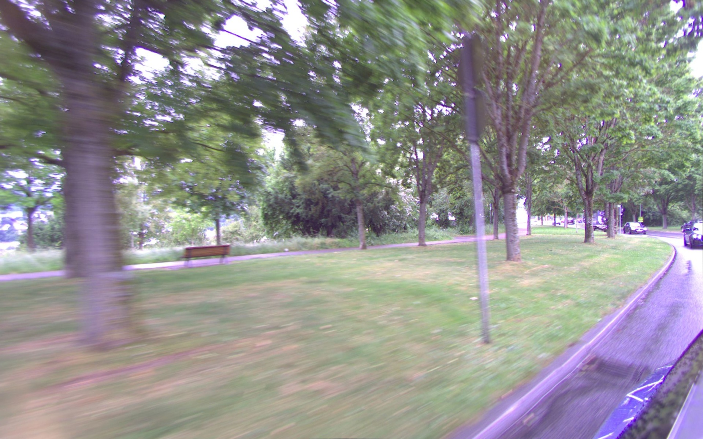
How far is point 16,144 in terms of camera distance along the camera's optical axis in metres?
4.01

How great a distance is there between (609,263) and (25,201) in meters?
24.5

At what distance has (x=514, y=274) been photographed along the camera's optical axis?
8682 mm

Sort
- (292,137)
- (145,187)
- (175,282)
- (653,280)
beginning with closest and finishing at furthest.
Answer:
(292,137)
(175,282)
(653,280)
(145,187)

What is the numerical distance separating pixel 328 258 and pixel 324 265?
273 cm

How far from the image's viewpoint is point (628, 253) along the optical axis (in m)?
14.1

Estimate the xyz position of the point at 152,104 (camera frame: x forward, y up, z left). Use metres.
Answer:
(3.91, 1.15, 2.10)

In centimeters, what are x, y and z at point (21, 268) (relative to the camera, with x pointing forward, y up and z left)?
(1363, -191, 1221)

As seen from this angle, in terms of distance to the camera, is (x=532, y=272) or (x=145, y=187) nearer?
(x=532, y=272)

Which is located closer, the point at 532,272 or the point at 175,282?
the point at 175,282

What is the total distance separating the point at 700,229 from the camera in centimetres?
2157

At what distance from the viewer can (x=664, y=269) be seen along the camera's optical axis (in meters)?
10.6

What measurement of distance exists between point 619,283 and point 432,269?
3935 mm

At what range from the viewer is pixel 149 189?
44.9ft

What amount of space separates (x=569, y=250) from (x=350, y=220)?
13.9 meters

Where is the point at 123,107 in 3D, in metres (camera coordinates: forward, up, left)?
(3.73, 1.07, 2.29)

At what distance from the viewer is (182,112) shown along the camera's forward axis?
13.9 ft

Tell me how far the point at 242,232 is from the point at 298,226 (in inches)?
420

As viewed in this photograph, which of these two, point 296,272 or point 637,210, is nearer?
point 296,272

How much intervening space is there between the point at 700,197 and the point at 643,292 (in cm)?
6018

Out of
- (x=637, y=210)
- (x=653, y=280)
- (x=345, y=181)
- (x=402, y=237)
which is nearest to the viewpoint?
(x=653, y=280)

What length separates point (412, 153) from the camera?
1951 centimetres

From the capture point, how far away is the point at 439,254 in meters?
13.6
